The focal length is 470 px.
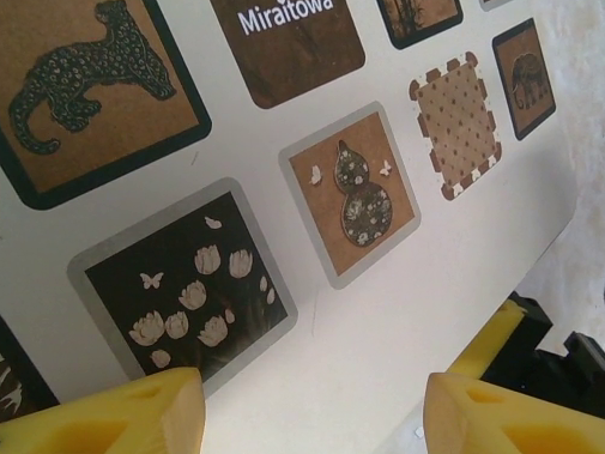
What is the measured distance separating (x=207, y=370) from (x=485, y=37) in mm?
145

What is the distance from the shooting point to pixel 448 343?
5.99 inches

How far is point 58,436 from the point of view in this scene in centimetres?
6.9

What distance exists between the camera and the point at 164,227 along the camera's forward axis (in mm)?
94

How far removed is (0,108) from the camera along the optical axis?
7.7cm

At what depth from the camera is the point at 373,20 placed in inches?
5.16

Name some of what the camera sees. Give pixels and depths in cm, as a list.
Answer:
- cream box [449, 279]: 15.4 cm

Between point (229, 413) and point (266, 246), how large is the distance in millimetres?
37

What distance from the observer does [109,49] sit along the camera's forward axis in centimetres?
8.8

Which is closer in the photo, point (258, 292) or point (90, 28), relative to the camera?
point (90, 28)

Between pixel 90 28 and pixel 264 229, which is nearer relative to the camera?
pixel 90 28

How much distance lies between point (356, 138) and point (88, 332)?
8.0 centimetres

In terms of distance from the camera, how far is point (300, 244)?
114 millimetres

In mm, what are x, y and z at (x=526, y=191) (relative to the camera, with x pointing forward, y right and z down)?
(184, 88, -14)

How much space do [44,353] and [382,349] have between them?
85 millimetres

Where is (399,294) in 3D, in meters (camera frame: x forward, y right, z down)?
(0.137, 0.028, 0.020)

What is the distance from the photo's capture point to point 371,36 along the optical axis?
0.429 feet

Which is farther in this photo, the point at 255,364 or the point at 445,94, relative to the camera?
the point at 445,94
